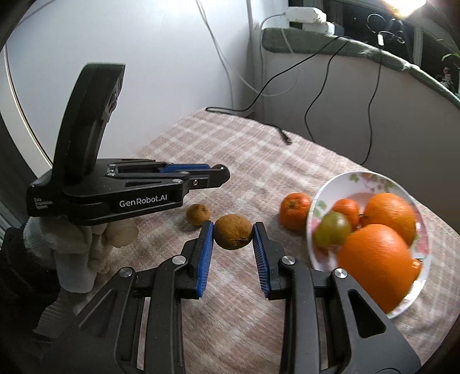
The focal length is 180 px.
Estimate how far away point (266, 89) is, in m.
0.535
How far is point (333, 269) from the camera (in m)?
0.128
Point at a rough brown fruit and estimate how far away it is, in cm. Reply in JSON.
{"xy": [232, 229], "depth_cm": 11.5}
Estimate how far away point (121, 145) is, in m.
0.313
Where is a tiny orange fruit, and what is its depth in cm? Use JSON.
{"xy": [296, 204], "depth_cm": 16.9}
